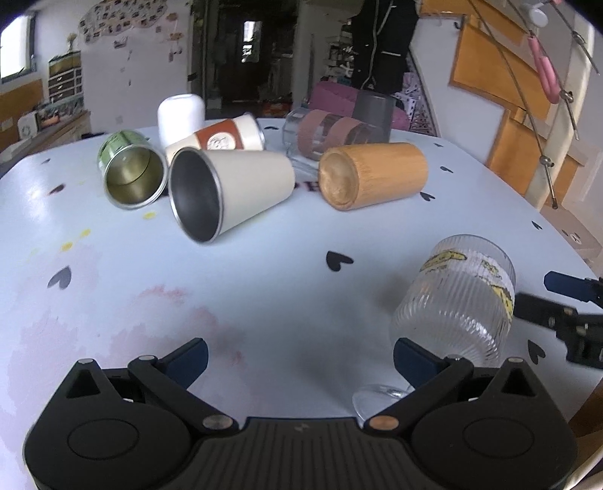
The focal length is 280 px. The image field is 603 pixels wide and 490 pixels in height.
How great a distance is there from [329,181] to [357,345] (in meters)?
0.19

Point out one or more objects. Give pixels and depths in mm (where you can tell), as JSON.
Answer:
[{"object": "cream steel tumbler", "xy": [230, 192], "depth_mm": 198}, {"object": "red-sleeved paper cup", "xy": [222, 138], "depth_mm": 263}, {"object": "green tin", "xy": [132, 173], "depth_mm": 250}, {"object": "banded glass", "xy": [324, 134]}, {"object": "wooden cup", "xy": [373, 173], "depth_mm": 257}, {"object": "white cup", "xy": [181, 115], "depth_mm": 269}]

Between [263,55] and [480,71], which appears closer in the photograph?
[480,71]

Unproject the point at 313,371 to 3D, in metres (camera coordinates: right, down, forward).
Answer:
(0.008, 0.058, 0.164)

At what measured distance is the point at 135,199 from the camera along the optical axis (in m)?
0.26

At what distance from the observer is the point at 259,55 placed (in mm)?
3246

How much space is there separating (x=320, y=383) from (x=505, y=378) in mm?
109

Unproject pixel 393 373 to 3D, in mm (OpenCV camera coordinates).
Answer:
(60, 64, 167)

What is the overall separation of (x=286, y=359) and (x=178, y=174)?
0.18 metres

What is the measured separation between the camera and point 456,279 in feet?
0.42

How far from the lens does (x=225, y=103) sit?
3585mm

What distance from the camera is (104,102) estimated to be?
1841 mm

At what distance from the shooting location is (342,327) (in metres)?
0.19

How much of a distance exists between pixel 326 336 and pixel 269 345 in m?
0.04

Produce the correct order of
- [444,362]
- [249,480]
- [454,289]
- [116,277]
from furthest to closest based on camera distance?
[116,277], [454,289], [444,362], [249,480]

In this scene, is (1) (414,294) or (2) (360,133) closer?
(1) (414,294)

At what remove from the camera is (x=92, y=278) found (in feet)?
0.62

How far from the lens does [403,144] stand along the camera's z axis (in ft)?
0.97
